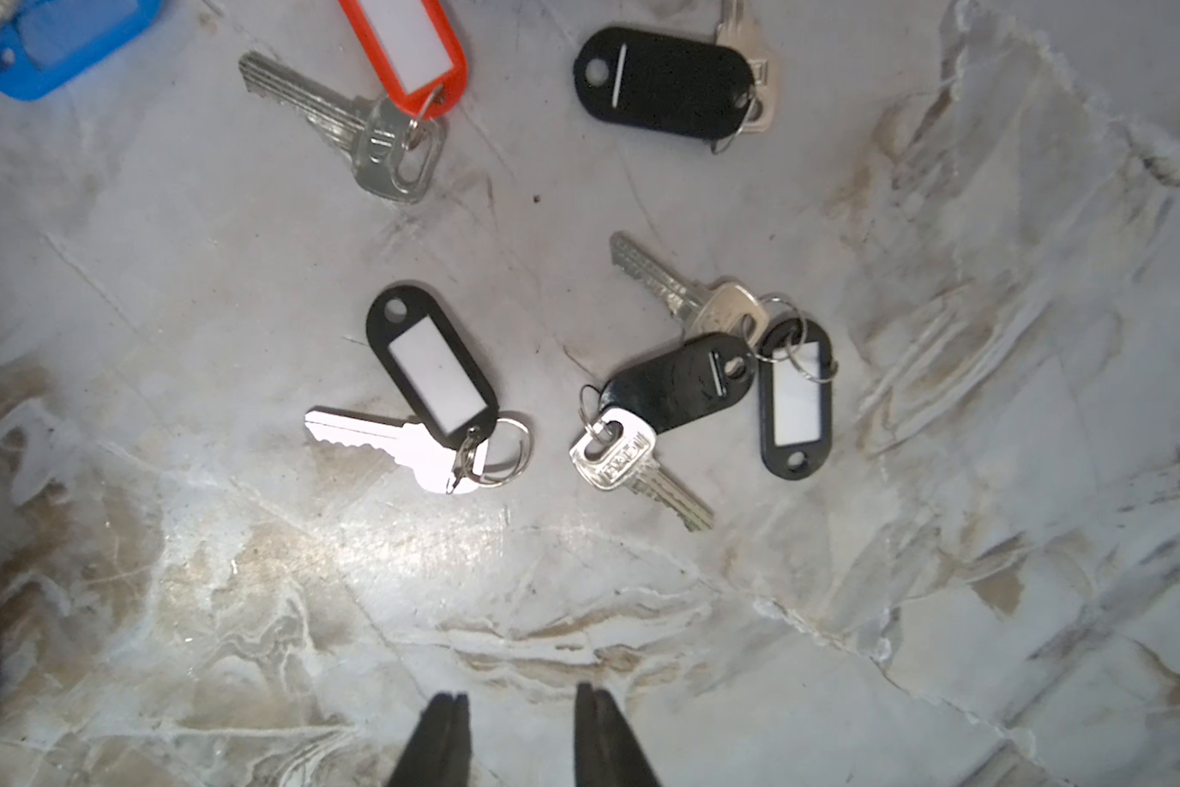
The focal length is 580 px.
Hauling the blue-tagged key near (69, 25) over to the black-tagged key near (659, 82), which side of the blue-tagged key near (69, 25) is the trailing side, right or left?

Left

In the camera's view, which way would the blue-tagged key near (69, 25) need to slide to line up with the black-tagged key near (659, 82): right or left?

Right

